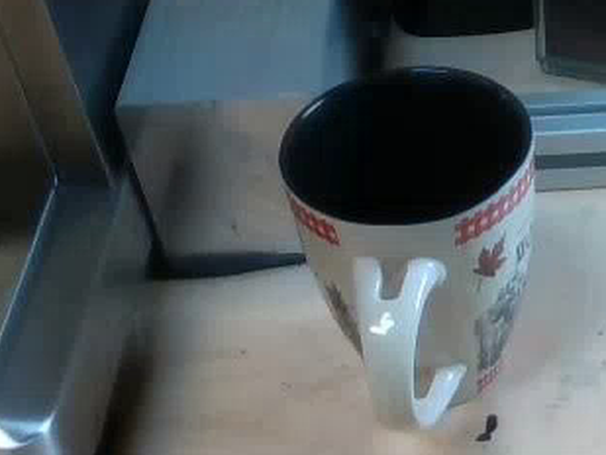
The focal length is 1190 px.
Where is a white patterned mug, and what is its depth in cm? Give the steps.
Location: (406, 165)
Edge pixels: (385, 74), (474, 395)
Apparent size = √((474 − 385)² + (395 − 74)²) = 333 px
Physical size ≈ 11.6 cm
Depth = focal length × physical size ÷ apparent size = 1190 × 11.6 ÷ 333 = 41.5 cm
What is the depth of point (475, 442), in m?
0.434
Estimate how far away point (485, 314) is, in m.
0.402
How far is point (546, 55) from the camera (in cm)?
57.7
